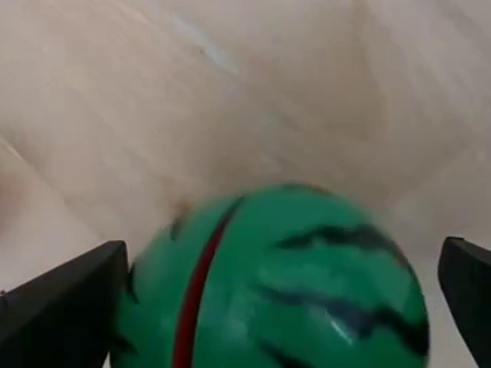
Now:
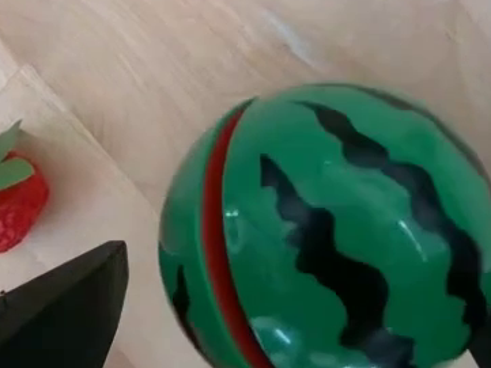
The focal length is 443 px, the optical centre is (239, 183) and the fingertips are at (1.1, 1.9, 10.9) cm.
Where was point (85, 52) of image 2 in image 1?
[1, 65]
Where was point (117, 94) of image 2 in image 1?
[38, 106]
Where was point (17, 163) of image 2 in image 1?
out of view
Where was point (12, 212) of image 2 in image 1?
out of view
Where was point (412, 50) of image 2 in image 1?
[323, 51]
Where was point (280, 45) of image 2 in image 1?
[198, 53]
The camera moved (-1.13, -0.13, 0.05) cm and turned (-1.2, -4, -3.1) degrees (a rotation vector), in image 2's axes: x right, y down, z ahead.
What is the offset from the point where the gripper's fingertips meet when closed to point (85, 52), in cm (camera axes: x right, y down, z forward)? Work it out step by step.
Match in image 1: (1, 65)
Lens distortion: small
With the camera's turn undone = (1, 65) rotated by (1.2, 4, 3.1) degrees = (45, 48)
Shift in x = 45 - 85 = -40 px
Pixels from centre = 45 - 239 = -194 px
Depth = (focal length * move right - pixels from centre * move ahead) / shift = (443 * (-1.13) - (-194) * 0.05) / (-40) = (-500.59 - (-9.7)) / (-40) = -490.89 / (-40) = 12.3 cm
Right of the camera = (x - centre x) * depth / focal length = (85 - 239) * 12.3 / 443 = -4.3 cm
Down from the camera = (y - centre y) * depth / focal length = (52 - 183) * 12.3 / 443 = -3.6 cm
Offset = (right, down, depth) - fingertips = (-4.3, -3.6, 12.3) - (1.1, 1.9, 10.9) = (-5.4, -5.5, 1.4) cm
Would closing now pinch that exact spot? no
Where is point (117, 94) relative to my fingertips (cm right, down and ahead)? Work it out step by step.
Match in image 1: (38, 106)
Lens distortion: small
With the camera's turn undone = (38, 106) rotated by (1.2, 4, 3.1) degrees = (78, 89)
Shift in x = 78 - 117 = -39 px
Pixels from centre = 78 - 239 = -161 px
Depth = (focal length * move right - pixels from centre * move ahead) / shift = (443 * (-1.13) - (-161) * 0.05) / (-39) = (-500.59 - (-8.05)) / (-39) = -492.54 / (-39) = 12.6 cm
Right of the camera = (x - centre x) * depth / focal length = (117 - 239) * 12.6 / 443 = -3.5 cm
Down from the camera = (y - centre y) * depth / focal length = (94 - 183) * 12.6 / 443 = -2.5 cm
Offset = (right, down, depth) - fingertips = (-3.5, -2.5, 12.6) - (1.1, 1.9, 10.9) = (-4.6, -4.4, 1.7) cm
Would closing now pinch that exact spot? no
